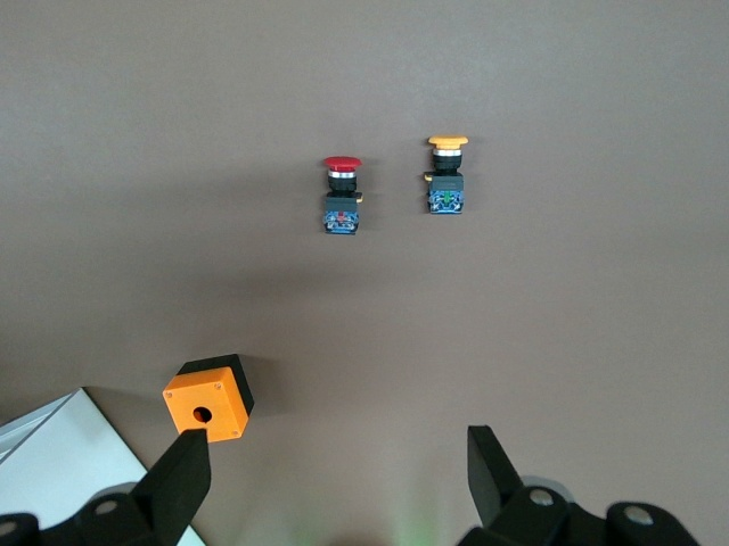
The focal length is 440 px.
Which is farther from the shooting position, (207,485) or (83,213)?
(83,213)

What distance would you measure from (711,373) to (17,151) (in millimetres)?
846

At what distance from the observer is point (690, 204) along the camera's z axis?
18.74 inches

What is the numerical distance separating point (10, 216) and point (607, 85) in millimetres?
655

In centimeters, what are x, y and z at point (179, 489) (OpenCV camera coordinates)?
(-5.4, 6.2, 12.5)

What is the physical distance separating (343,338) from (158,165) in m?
0.283

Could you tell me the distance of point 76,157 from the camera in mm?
468

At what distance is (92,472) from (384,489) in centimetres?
36.8

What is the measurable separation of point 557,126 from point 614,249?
15.5 centimetres

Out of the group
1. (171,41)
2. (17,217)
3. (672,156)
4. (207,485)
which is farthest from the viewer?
(17,217)

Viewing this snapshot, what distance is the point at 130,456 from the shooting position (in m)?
0.584

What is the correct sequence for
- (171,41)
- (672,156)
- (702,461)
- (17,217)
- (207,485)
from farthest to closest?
1. (702,461)
2. (17,217)
3. (672,156)
4. (171,41)
5. (207,485)

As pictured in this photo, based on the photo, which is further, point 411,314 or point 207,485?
point 411,314

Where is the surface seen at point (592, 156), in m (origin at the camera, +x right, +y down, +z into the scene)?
(0.238, -0.125, 0.461)

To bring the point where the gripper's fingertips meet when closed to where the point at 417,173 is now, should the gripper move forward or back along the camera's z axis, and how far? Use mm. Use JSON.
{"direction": "forward", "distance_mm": 306}

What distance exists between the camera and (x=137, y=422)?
0.578 m

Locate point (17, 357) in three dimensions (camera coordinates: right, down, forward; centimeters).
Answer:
(-43.8, 10.4, 54.7)

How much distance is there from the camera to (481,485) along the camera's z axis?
0.440 ft

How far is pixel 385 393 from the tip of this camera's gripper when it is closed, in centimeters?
40.8

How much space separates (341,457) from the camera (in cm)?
59.5

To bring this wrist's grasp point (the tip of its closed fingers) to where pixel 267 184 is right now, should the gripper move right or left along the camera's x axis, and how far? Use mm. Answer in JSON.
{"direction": "left", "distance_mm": 97}

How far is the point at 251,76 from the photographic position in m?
0.439

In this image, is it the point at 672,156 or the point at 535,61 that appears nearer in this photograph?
the point at 535,61

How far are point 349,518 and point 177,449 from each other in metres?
0.581

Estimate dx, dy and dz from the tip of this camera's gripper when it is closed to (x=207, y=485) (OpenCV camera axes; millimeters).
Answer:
(-45, 15, -9)

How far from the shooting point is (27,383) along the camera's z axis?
559 mm

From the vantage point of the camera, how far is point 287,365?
1.799 ft
